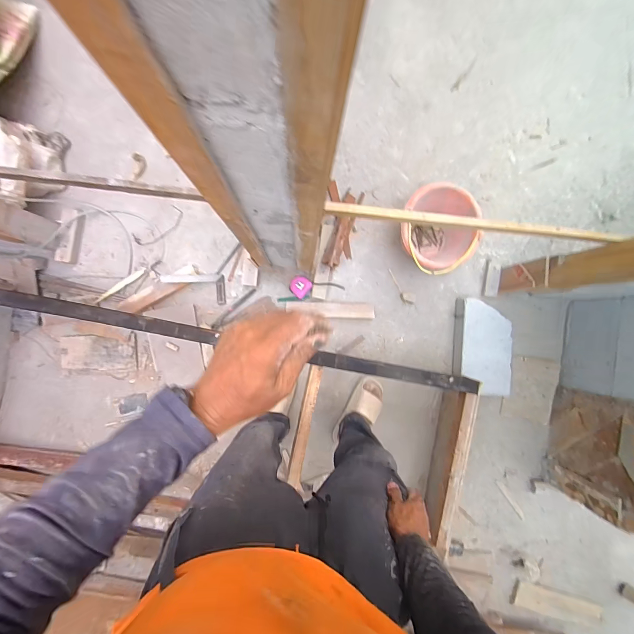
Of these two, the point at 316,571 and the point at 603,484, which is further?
the point at 603,484

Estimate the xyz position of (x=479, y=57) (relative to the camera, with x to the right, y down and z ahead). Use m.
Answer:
(0.685, -1.097, 1.344)

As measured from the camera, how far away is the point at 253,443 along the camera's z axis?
693 mm

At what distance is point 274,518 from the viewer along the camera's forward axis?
19.25 inches

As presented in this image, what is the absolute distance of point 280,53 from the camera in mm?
207

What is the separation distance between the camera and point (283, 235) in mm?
705

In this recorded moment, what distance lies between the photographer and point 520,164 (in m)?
1.364

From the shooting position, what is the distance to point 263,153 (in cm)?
34.5

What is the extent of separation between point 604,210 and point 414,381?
1.238 m

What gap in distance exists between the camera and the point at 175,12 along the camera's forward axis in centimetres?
19.1

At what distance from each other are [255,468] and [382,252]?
3.143 ft

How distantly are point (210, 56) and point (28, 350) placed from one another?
149.7 centimetres

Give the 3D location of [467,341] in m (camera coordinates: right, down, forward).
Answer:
(0.593, 0.095, 1.255)

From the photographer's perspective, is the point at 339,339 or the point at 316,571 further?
the point at 339,339

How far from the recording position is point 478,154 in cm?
136.2

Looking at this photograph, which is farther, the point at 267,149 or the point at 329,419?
the point at 329,419

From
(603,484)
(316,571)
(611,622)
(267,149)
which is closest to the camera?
(267,149)

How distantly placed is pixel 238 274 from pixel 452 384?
2.897ft

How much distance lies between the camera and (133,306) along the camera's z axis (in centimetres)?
119.4

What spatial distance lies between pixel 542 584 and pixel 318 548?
1369 mm

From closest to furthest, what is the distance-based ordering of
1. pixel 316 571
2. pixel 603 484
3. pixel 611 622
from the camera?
pixel 316 571 → pixel 603 484 → pixel 611 622

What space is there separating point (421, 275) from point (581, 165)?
892 millimetres

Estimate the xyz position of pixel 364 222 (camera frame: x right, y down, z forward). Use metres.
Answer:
(0.195, -0.386, 1.299)
